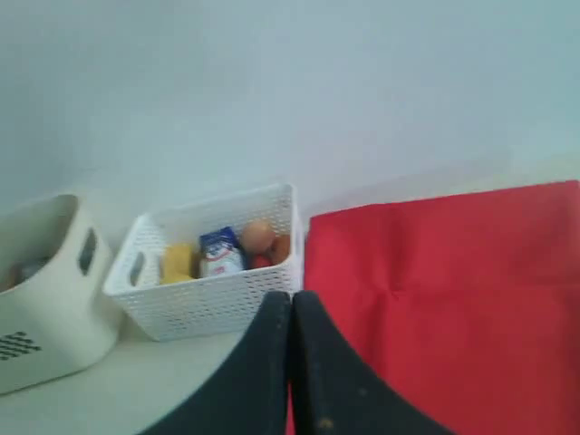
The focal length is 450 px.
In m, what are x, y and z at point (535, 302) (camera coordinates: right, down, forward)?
(0.230, 0.095, 0.419)

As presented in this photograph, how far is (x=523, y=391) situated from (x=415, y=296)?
131 millimetres

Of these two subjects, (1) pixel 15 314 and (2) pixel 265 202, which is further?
(2) pixel 265 202

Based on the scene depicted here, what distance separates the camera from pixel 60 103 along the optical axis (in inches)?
19.68

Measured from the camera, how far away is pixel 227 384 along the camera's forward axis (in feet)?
0.24

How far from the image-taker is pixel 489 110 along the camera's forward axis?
1.766ft

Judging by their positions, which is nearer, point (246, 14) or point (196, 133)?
point (246, 14)

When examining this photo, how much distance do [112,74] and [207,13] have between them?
12.4 cm

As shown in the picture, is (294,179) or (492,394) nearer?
(492,394)

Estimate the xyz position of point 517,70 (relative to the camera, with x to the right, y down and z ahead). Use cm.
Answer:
(26.1, -14.8, 51.1)

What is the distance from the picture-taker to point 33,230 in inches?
23.37

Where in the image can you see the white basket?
[207, 272]

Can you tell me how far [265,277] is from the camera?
440mm

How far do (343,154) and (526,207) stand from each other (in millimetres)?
212

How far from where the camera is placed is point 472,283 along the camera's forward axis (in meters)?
0.46

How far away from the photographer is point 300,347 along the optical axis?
0.09 metres

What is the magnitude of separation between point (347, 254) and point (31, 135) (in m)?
0.39

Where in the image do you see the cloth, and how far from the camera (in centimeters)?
[453,300], 44.9 centimeters

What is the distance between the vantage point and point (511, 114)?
54.5cm
